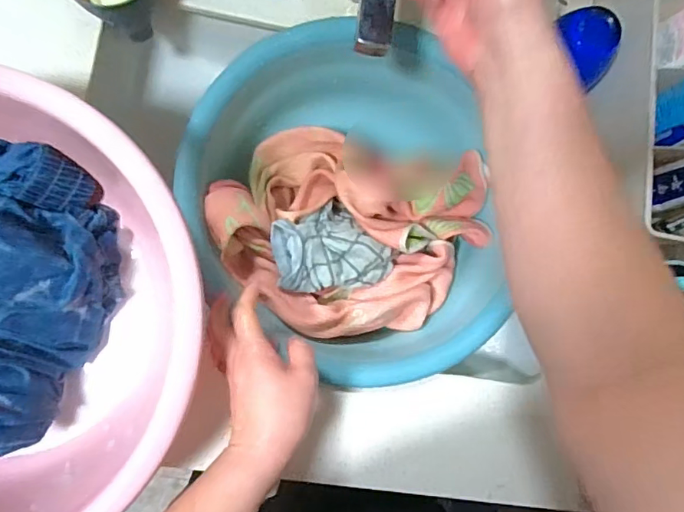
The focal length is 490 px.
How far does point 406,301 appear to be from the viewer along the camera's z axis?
53.1 cm

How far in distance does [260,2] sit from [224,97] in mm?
110

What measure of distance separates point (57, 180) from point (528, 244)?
38.9 cm

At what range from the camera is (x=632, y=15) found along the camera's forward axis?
45.8 centimetres

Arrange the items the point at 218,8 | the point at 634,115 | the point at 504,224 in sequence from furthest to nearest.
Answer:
the point at 218,8, the point at 634,115, the point at 504,224

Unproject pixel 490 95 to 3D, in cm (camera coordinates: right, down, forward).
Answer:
(9.2, -10.0, 30.4)

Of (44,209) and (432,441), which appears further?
(432,441)

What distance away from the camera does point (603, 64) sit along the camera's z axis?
1.527ft

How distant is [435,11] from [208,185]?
0.278 metres

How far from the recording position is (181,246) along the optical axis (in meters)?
0.363

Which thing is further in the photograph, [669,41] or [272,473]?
[669,41]

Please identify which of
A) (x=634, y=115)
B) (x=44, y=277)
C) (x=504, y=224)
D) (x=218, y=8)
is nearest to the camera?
(x=504, y=224)

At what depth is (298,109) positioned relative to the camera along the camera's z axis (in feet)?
1.942

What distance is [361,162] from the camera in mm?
523

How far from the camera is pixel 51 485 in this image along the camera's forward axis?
1.379 ft

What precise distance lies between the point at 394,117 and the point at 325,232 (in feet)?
0.645

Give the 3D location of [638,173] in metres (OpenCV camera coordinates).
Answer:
(0.264, -0.074, 0.438)

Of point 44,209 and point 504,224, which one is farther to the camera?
point 44,209

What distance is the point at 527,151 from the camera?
29.0 centimetres

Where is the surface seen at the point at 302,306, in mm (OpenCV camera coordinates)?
(-42, 53, 517)

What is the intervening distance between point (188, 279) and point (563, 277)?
255mm

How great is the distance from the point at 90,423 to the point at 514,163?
1.438 feet

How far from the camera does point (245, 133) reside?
1.799ft
